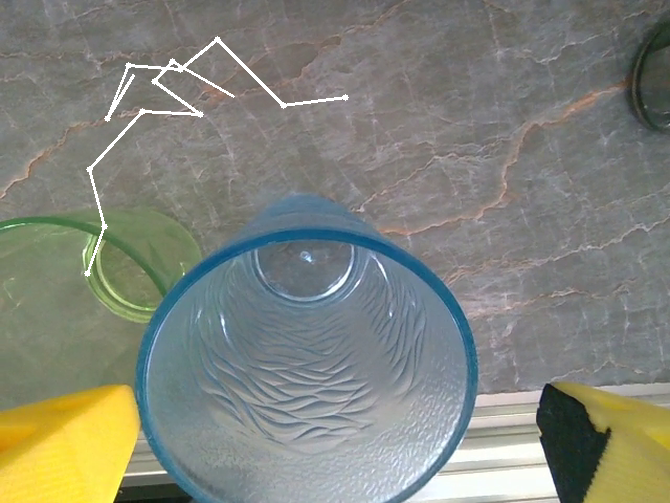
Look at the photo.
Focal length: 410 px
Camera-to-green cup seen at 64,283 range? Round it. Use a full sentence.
Seen from the camera, the green cup seen at 64,283 lies at a depth of 23 centimeters.

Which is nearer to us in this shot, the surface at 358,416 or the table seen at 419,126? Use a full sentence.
The nearer to the camera, of the surface at 358,416 and the table seen at 419,126, is the surface at 358,416.

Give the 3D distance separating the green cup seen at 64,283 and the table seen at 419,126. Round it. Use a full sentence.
Between the green cup seen at 64,283 and the table seen at 419,126, the distance is 21 centimeters.

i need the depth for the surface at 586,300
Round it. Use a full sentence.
The image puts the surface at 586,300 at a depth of 25 centimeters.

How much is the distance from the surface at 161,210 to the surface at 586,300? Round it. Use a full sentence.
The direct distance between the surface at 161,210 and the surface at 586,300 works out to 26 centimeters.

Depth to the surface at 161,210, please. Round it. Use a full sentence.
The camera sees the surface at 161,210 at a depth of 22 centimeters.

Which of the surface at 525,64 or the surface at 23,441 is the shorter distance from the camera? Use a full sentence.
The surface at 525,64 and the surface at 23,441 differ in depth, and the closer of them is the surface at 23,441.

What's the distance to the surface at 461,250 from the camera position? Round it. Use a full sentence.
The distance between the lens and the surface at 461,250 is 24 centimeters.

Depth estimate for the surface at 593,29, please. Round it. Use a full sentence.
The surface at 593,29 is at a depth of 21 centimeters.

